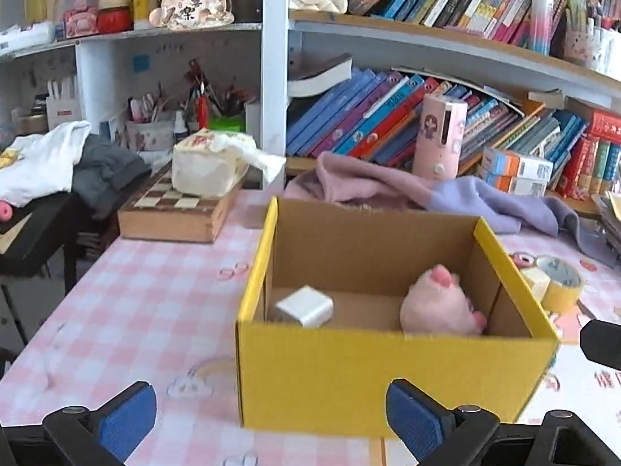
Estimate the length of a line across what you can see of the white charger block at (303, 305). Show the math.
True size ≈ 6.2 cm
Opposite edges: (277, 301), (333, 311)
Size in the image = √((333 - 277)² + (311 - 301)²) = 57 px
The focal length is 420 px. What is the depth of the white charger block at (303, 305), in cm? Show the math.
Depth = focal length · true size / size in the image = 420 · 6.2 / 57 = 45.7 cm
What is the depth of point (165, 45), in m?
0.907
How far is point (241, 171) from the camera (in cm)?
61.2
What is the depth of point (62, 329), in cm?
43.9
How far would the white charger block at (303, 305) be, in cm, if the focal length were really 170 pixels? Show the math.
Depth = focal length · true size / size in the image = 170 · 6.2 / 57 = 18.5 cm
